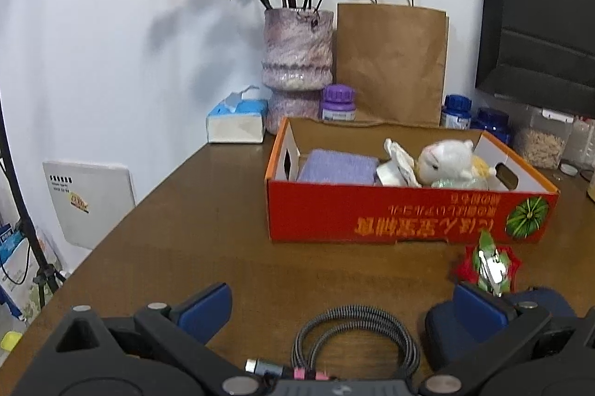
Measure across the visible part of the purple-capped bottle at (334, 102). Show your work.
True size ~ 5.6 cm
Opposite edges: (321, 102), (353, 102)
Size in the image = 353 - 321 = 32 px
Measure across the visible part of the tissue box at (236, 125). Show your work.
True size ~ 6.5 cm
Opposite edges: (236, 106), (236, 143)
Size in the image = 143 - 106 = 37 px
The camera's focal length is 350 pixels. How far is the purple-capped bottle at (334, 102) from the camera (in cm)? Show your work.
Depth = focal length * true size / size in the image = 350 * 5.6 / 32 = 61.2 cm
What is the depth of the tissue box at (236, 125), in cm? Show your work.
Depth = focal length * true size / size in the image = 350 * 6.5 / 37 = 61.5 cm
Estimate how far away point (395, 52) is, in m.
0.58
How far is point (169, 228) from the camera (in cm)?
35.7
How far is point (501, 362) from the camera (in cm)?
6.6
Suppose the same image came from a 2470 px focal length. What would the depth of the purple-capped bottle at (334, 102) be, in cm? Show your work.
Depth = focal length * true size / size in the image = 2470 * 5.6 / 32 = 432.2 cm
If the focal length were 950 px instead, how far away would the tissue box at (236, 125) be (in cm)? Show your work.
Depth = focal length * true size / size in the image = 950 * 6.5 / 37 = 166.9 cm
